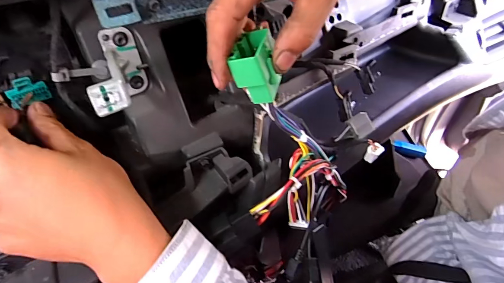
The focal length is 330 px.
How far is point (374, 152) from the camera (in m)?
0.355
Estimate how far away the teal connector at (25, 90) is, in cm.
27.0
